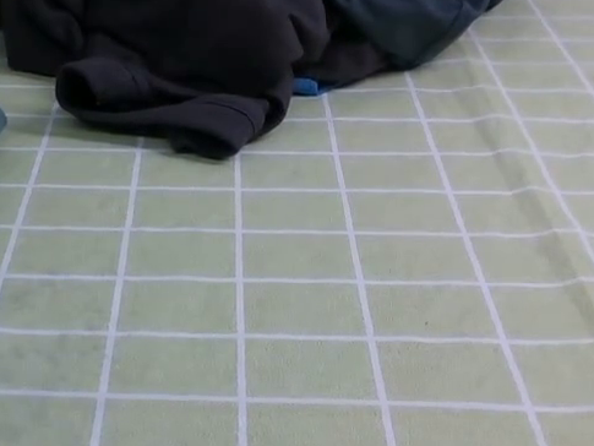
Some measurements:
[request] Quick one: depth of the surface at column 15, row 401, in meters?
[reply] around 0.361 m
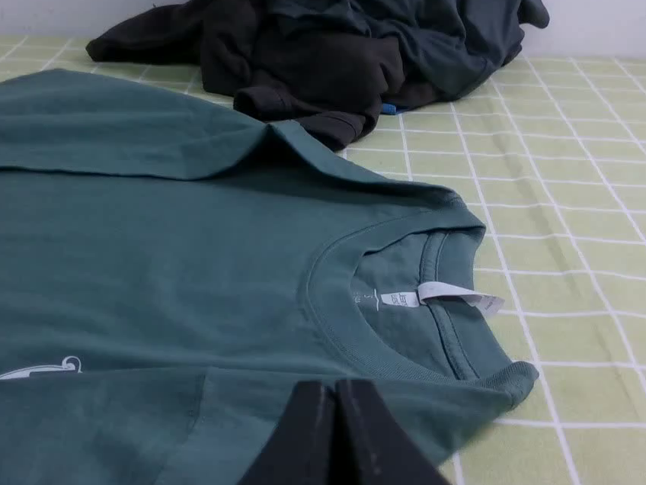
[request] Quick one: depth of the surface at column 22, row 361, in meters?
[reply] around 0.317 m
